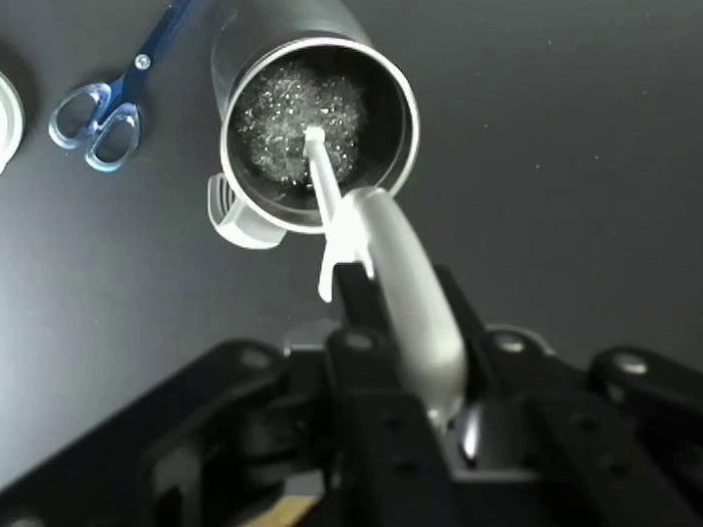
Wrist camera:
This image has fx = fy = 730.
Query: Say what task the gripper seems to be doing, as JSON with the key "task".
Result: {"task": "using a white-handled tool inside a metal cup, perhaps to stir or clean it"}
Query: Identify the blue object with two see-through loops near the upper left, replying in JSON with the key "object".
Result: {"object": "scissors"}
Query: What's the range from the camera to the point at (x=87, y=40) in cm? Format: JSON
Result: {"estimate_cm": 48.5}
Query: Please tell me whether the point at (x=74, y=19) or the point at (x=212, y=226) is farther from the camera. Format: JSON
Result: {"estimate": "point at (x=212, y=226)"}
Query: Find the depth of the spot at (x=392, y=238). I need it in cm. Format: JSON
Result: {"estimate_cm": 16.1}
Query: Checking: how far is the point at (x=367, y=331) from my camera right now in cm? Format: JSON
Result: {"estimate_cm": 13.3}
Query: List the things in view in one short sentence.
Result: A dark tabletop holds a pair of blue scissors, a metal cup with a pale handle and part of a round white object, with a black gripper holding a white-handled tool in front.
